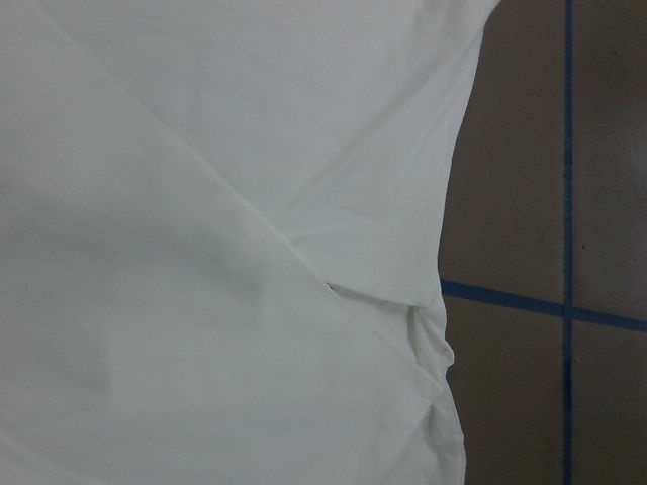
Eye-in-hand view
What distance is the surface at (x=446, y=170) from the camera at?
0.311 m

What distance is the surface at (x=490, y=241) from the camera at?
0.332 m

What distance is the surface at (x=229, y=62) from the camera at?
0.242 m

